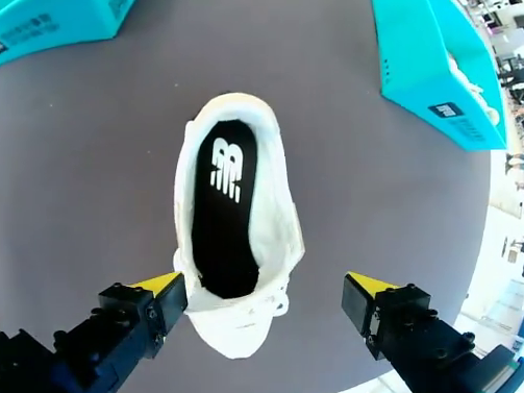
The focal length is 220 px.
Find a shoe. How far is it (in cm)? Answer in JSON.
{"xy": [241, 246], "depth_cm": 21.6}
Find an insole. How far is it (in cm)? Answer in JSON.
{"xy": [226, 163], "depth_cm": 20.2}
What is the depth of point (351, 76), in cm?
27.8
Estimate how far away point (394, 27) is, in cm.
23.8
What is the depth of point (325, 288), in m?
0.297
